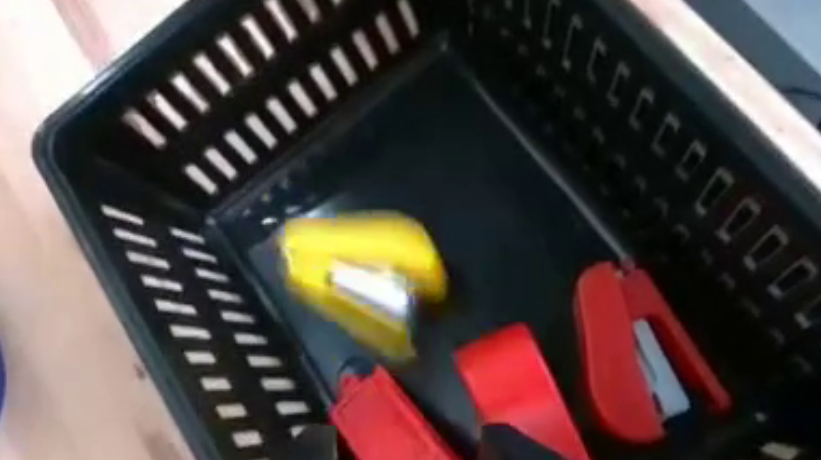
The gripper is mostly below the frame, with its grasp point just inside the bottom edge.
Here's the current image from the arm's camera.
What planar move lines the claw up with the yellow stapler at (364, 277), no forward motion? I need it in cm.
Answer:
Move the gripper 0.8 cm to the left and 0.9 cm up.
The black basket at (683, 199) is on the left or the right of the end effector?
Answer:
Right, judging by the image.
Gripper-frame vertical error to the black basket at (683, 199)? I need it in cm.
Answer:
The TCP, moving up or down in gripper coordinates to center on the black basket at (683, 199), needs to go 3.1 cm up.
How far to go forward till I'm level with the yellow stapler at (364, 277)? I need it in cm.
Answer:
6.5 cm ahead.
